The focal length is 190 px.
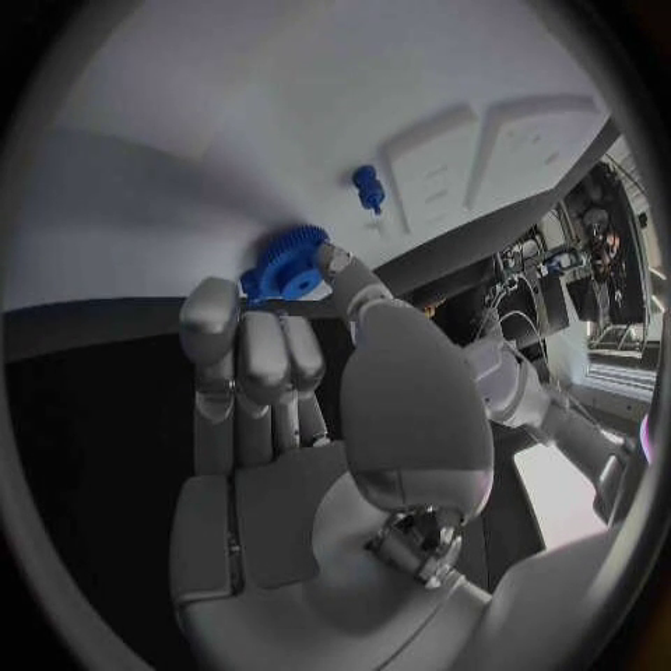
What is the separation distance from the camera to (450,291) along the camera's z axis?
1.09m

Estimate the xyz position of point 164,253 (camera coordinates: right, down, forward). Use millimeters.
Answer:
(-93, -37, 79)

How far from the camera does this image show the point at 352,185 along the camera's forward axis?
9.5 centimetres

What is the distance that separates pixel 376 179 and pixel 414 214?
0.06 metres

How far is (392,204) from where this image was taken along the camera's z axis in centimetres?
12.1

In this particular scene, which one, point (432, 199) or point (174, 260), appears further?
point (432, 199)

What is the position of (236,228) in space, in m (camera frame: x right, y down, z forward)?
(-0.052, -0.048, 0.093)

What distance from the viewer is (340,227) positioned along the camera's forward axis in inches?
5.19

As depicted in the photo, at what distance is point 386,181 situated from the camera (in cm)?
9.6

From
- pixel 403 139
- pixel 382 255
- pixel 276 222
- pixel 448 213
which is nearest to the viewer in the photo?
pixel 403 139

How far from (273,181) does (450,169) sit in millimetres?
104

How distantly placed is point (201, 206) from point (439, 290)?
4.420 ft

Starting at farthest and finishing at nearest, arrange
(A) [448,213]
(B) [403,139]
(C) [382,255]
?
1. (C) [382,255]
2. (A) [448,213]
3. (B) [403,139]

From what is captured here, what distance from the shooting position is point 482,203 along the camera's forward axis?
13.3cm

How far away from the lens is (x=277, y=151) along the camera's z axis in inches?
2.45

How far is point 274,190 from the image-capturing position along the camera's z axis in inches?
3.19

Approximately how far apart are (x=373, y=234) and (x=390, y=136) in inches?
3.51

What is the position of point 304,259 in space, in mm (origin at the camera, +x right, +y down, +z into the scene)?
(-17, -41, 122)

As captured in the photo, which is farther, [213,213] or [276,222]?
[276,222]

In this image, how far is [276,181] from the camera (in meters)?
0.08

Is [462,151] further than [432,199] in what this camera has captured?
No

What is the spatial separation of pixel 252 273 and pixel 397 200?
0.12 metres

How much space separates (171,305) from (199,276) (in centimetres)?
6.5
